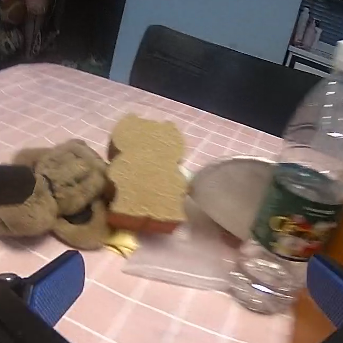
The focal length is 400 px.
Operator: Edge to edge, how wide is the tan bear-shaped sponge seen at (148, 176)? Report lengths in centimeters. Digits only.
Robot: 7.1
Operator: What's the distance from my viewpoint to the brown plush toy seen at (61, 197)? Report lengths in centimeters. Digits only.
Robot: 32.9
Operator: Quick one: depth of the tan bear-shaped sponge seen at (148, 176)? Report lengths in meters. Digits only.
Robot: 0.358
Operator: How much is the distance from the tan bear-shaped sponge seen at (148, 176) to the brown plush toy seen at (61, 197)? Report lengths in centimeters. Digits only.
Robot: 8.1
